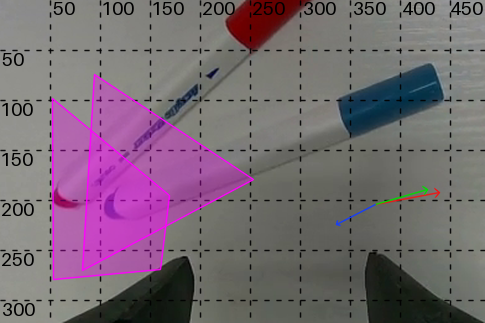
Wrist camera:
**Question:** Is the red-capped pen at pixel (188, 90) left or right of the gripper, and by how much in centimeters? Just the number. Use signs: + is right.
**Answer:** -3.0

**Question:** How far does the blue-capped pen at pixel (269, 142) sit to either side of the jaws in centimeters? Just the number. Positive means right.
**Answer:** -0.3

